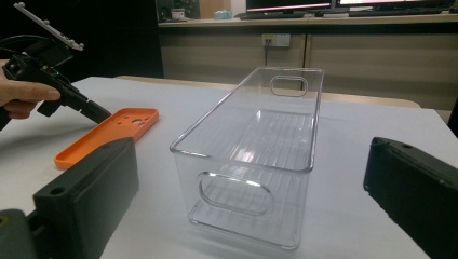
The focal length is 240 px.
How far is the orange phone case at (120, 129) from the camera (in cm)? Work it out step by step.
Actual size ≈ 16.2 cm
Endpoints: (58, 166), (155, 109)
Size in pixels = √((155 - 58)² + (166 - 109)²) = 113 px
Distance from the camera = focal length × actual size / size in pixels = 240 × 16.2 / 113 = 34.4 cm
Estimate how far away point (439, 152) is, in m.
0.269
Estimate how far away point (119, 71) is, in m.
1.560
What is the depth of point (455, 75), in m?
1.253
